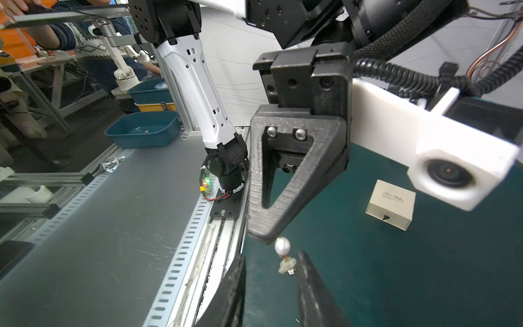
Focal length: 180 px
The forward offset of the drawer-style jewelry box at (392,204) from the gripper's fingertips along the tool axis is 266 mm.
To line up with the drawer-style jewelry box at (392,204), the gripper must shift right.
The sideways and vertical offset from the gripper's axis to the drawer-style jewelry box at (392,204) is 285 mm to the right and 175 mm down.
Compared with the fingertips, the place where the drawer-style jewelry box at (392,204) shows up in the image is higher.
